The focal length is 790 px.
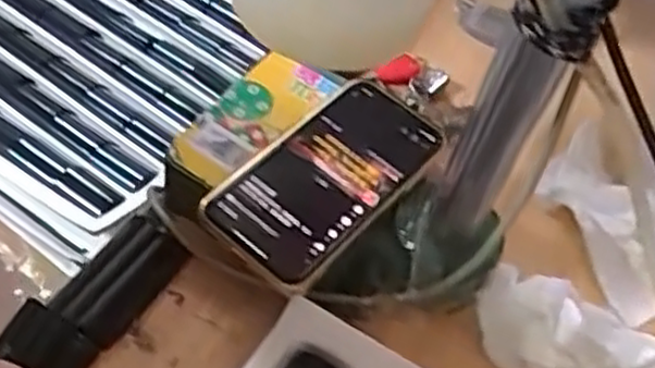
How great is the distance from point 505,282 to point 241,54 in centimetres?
48.4

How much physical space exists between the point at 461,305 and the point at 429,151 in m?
0.094

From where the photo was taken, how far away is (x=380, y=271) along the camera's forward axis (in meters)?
0.453

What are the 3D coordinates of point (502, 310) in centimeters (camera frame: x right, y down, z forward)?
(10.1, 7.3, 45.4)

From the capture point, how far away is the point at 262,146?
0.473 m

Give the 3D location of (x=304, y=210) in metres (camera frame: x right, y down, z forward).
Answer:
(-0.013, 0.015, 0.437)

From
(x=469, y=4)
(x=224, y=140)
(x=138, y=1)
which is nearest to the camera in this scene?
(x=224, y=140)

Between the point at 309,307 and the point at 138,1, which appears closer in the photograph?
the point at 309,307

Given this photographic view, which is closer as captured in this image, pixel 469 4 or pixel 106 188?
pixel 469 4

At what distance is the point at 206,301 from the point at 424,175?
15.2cm

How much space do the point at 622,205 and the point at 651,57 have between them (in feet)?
0.310

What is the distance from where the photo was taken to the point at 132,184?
74.9 centimetres

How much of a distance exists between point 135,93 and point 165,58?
2.19 inches

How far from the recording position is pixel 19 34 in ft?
2.780

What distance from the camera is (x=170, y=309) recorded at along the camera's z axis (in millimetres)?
456

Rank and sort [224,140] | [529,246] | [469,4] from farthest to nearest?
[469,4] > [529,246] > [224,140]

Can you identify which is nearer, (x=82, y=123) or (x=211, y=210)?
(x=211, y=210)

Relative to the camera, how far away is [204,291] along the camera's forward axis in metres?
0.461

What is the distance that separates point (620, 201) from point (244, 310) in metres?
0.249

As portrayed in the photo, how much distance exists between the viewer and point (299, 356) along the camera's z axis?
1.390 feet

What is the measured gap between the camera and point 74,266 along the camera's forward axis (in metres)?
0.751

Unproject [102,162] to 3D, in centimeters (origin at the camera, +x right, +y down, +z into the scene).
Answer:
(-21.8, -2.1, 76.2)

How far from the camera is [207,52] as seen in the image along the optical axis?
84.9 centimetres
